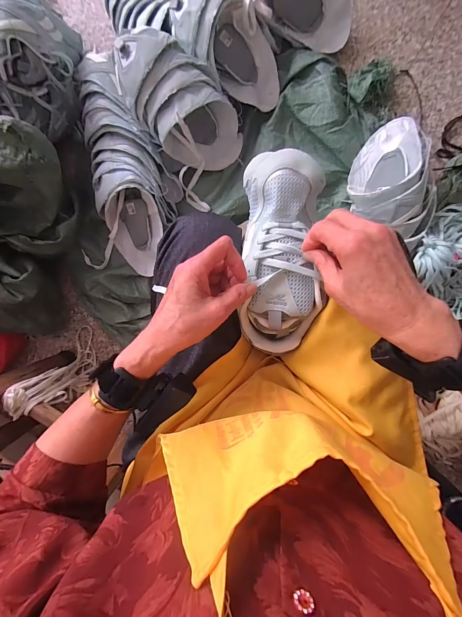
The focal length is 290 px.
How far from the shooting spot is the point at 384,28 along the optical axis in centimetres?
70.7

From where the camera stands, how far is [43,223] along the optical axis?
717 mm

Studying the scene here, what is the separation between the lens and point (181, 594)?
0.583 ft

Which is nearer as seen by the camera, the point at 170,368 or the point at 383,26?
the point at 170,368

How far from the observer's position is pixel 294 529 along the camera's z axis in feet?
0.66

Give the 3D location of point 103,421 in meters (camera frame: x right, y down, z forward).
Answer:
(-0.123, 0.109, 0.281)

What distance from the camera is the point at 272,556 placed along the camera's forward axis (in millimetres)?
191

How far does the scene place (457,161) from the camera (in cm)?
68.7

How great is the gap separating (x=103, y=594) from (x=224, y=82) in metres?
0.86

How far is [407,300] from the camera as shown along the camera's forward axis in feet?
0.82

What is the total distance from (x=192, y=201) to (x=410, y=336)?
2.142 feet

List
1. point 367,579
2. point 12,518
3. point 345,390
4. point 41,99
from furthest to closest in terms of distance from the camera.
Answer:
point 41,99 > point 345,390 > point 12,518 > point 367,579

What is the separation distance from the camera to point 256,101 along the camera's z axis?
26.47 inches

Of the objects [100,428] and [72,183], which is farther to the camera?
[72,183]

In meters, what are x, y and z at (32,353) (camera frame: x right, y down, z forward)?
(-0.603, 0.137, 0.881)

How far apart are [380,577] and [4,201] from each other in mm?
862

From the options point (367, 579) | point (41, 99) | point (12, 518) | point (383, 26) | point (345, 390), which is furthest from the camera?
point (383, 26)

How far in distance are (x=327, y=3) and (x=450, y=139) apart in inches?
16.59

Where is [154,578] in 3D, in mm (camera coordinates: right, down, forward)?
(-50, 177, 190)

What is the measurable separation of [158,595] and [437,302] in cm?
30.1

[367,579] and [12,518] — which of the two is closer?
[367,579]

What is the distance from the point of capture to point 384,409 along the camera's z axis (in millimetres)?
344

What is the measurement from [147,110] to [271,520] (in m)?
0.70
